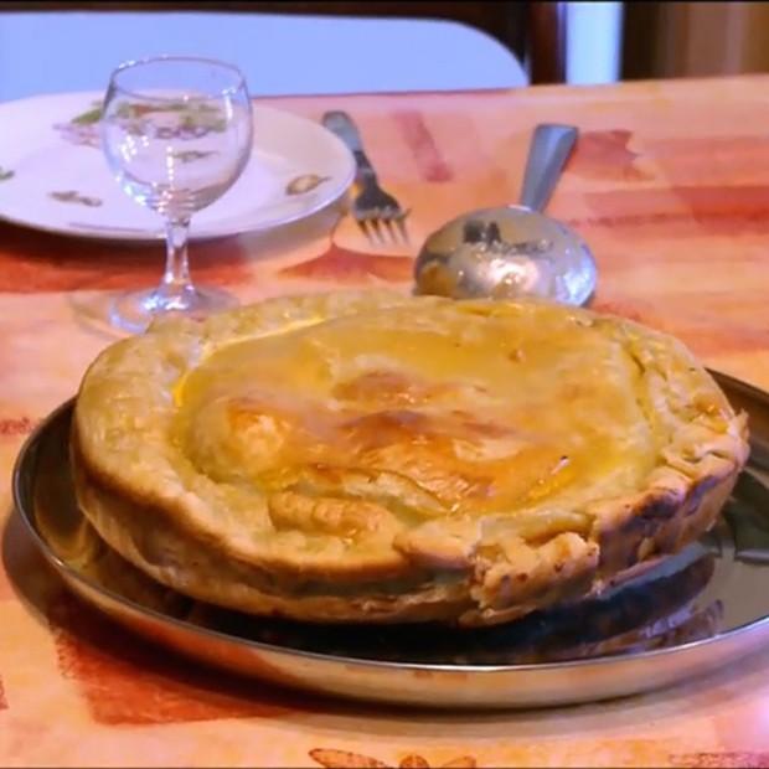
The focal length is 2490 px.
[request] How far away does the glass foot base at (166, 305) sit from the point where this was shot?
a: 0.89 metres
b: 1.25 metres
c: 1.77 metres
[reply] b
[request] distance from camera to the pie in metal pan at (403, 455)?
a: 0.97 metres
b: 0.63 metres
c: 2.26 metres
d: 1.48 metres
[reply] a
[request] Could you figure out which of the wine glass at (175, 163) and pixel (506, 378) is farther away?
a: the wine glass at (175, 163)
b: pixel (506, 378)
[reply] a
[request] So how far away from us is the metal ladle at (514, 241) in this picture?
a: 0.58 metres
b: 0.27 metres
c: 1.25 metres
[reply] c
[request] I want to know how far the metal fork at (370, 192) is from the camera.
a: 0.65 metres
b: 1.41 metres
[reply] b
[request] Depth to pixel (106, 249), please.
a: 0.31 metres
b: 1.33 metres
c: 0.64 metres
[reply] b
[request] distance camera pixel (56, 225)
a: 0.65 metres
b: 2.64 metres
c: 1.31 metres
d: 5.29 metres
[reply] c
